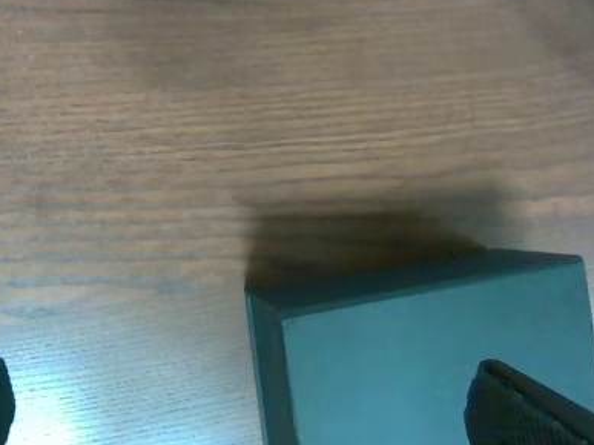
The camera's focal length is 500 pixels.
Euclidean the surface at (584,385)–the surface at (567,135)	20.7 centimetres
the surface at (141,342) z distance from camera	32.5 centimetres
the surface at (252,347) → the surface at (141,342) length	7.6 centimetres
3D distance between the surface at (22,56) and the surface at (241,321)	22.8 centimetres
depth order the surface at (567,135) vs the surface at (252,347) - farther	the surface at (567,135)
